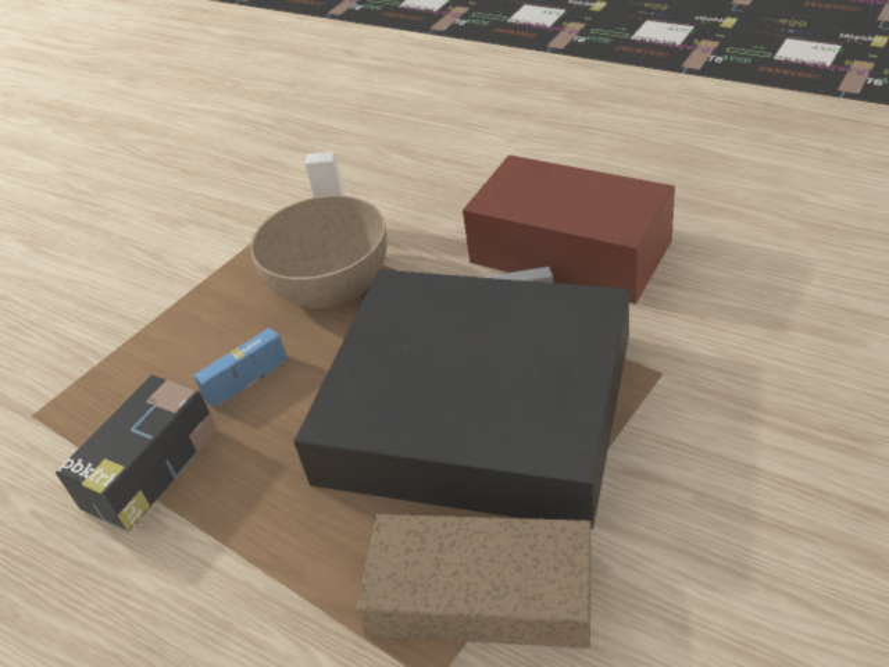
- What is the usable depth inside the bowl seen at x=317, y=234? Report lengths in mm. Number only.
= 36
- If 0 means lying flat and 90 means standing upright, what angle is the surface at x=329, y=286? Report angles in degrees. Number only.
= 83
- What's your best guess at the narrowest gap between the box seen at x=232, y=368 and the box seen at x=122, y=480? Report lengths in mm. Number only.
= 12
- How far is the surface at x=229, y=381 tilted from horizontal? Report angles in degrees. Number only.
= 90
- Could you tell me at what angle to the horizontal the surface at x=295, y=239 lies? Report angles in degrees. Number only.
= 65
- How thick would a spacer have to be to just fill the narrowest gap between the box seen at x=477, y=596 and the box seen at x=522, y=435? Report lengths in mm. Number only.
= 10
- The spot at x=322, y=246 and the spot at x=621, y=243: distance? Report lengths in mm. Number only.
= 207
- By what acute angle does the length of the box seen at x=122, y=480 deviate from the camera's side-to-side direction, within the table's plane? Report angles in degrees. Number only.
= 62
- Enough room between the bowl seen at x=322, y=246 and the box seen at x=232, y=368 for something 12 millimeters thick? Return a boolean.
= true
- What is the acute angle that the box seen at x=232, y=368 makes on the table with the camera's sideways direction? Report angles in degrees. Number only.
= 41
